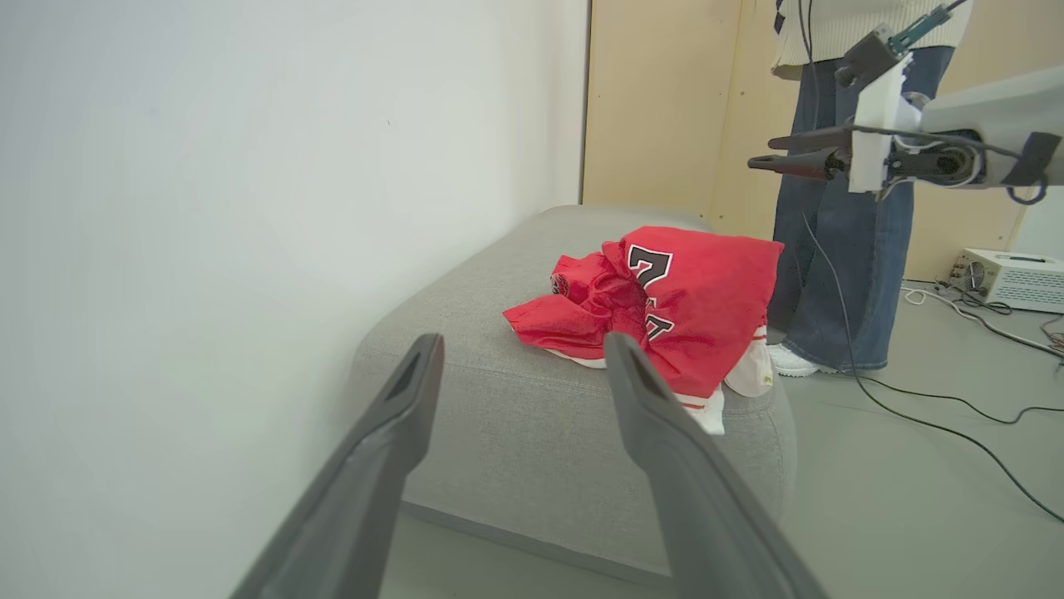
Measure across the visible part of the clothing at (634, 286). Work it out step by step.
True size ≈ 23.0 cm
Edge pixels: (560, 258), (755, 334)
Apparent size = √((755 - 560)² + (334 - 258)²) = 209 px
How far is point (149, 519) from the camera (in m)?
0.389
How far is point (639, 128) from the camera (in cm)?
158.3
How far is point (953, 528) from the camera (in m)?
0.557
